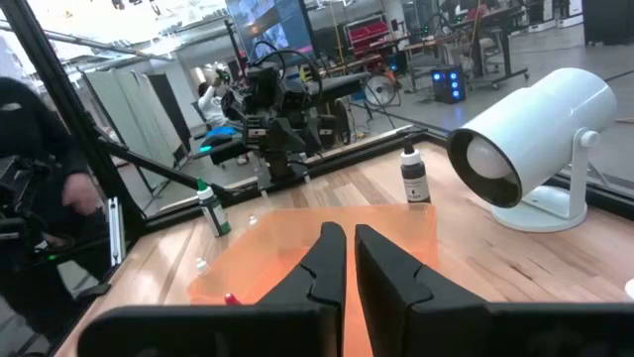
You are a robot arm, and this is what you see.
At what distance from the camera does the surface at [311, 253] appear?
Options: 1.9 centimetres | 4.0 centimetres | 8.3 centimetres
8.3 centimetres
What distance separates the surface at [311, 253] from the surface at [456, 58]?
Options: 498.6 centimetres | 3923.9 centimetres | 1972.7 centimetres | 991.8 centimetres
498.6 centimetres
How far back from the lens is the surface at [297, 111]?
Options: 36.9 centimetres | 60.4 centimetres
60.4 centimetres
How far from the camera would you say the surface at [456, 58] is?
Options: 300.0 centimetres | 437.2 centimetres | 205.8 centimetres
437.2 centimetres
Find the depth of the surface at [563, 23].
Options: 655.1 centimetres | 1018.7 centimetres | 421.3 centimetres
421.3 centimetres
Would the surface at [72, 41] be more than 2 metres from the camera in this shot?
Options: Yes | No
Yes
